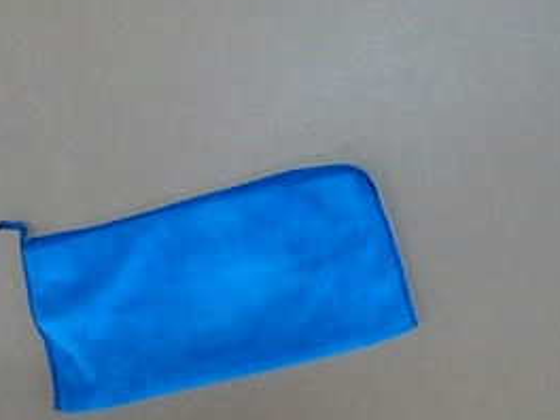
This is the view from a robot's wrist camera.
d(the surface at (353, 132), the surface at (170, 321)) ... 21.0 cm
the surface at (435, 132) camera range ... 65.3 cm
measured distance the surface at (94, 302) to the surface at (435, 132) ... 30.5 cm
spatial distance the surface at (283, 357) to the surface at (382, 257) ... 11.3 cm
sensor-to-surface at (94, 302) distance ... 65.9 cm
